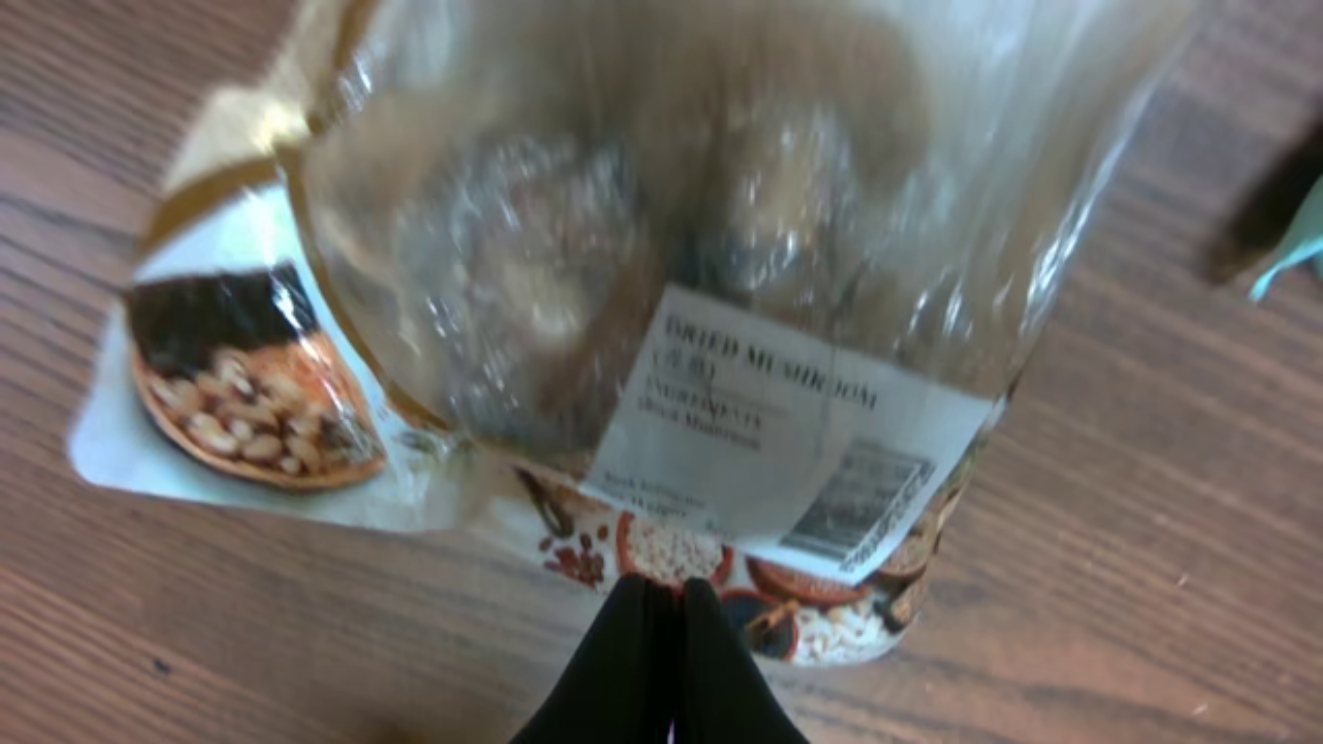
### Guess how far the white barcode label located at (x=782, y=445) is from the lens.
92 mm

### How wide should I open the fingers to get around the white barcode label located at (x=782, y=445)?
46 mm

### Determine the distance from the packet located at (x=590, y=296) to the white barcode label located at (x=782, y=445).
33 mm

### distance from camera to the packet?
88 mm

